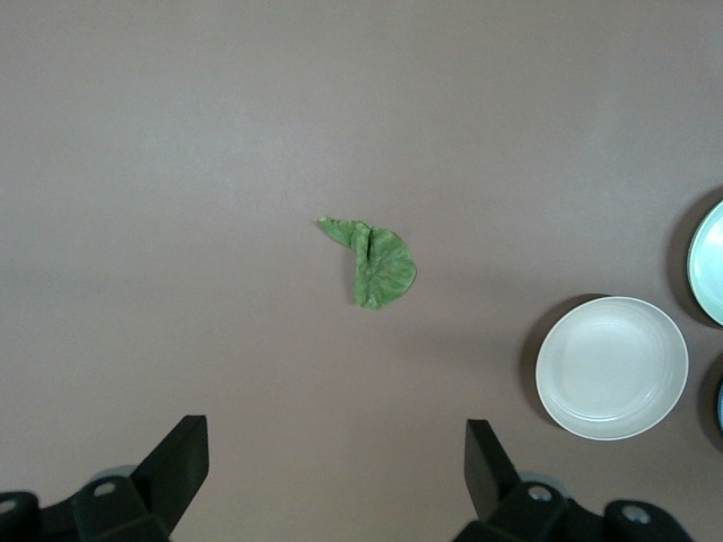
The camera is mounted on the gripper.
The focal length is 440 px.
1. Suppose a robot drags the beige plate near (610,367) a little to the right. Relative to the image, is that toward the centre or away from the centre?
away from the centre
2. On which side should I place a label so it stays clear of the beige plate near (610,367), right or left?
left
